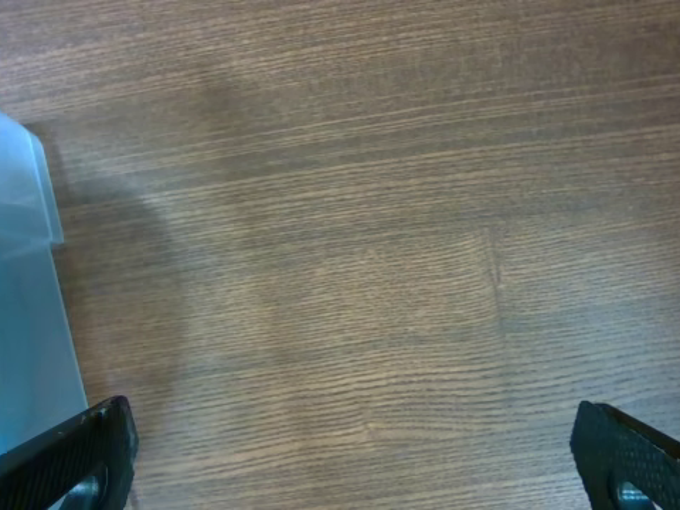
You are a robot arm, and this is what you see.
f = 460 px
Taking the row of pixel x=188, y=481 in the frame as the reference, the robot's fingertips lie above it.
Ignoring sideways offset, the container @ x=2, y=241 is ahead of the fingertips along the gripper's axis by 11.4 cm.
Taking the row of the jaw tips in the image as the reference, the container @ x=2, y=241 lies above it.
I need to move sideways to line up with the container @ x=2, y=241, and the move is 16.3 cm to the left.
